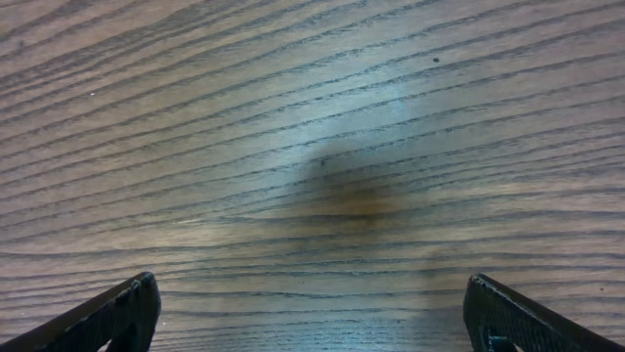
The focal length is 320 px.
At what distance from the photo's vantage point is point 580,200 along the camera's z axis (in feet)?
0.432

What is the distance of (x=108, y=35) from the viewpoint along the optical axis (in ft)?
0.506

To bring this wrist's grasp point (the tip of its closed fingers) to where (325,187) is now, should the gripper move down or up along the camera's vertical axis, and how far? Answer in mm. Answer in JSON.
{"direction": "up", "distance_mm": 29}

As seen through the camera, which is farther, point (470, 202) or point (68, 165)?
point (68, 165)

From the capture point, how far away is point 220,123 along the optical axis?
14.9cm

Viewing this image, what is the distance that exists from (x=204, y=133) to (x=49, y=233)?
0.319 feet

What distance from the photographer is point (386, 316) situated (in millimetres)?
142

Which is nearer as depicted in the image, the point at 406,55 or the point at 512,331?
the point at 512,331

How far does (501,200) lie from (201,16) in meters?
0.160

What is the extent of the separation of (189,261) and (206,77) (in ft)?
0.289

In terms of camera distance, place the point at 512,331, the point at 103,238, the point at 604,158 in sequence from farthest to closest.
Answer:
the point at 103,238
the point at 604,158
the point at 512,331

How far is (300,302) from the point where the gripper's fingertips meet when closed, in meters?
0.057

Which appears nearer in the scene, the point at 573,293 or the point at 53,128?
the point at 573,293

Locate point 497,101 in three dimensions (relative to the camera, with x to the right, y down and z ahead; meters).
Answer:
(0.080, -0.031, 0.135)

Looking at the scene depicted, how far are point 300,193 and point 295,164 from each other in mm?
13

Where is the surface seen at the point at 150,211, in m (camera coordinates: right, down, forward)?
(-0.077, 0.018, 0.154)

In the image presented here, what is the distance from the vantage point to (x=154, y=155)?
0.502 feet

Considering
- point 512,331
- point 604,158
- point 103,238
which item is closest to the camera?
point 512,331

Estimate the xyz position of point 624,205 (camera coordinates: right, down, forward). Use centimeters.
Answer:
(13.0, 1.3, 13.0)

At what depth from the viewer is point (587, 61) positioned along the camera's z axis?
0.130m

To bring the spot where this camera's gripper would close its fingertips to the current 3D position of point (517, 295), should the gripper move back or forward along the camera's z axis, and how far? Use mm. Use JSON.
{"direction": "back", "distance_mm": 18}

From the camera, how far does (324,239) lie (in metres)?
0.144

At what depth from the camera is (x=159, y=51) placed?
152 mm

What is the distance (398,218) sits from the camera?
14.1 cm

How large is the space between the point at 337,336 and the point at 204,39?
0.497 feet

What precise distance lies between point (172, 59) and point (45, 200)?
0.321 feet

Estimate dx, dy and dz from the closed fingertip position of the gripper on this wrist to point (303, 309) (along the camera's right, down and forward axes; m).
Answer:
(-0.003, 0.027, 0.051)
